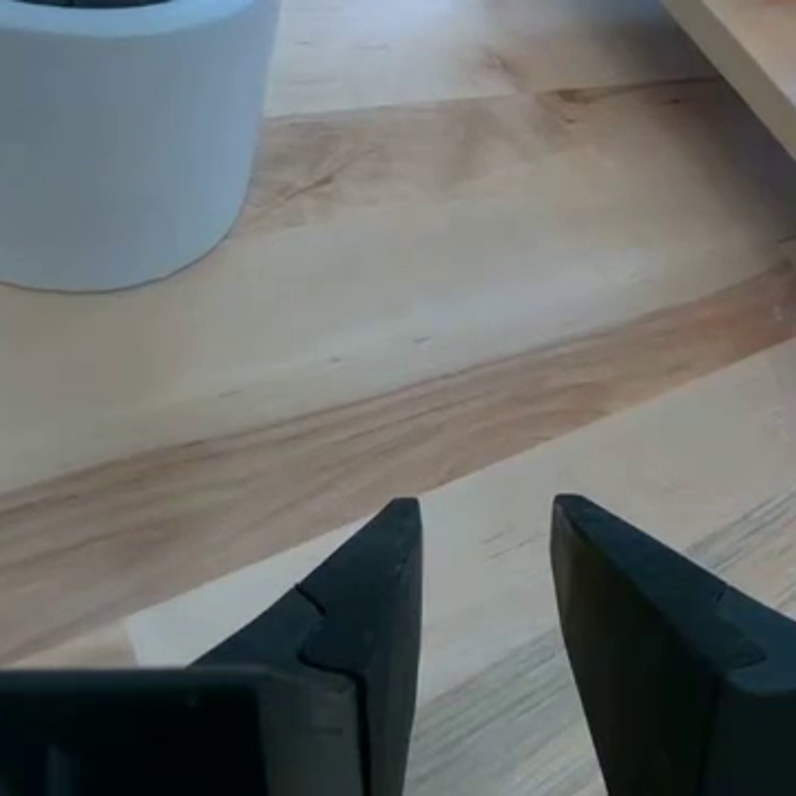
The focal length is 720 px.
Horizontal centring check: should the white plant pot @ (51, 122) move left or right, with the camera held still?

Right

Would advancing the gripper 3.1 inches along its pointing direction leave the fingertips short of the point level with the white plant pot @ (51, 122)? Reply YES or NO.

NO

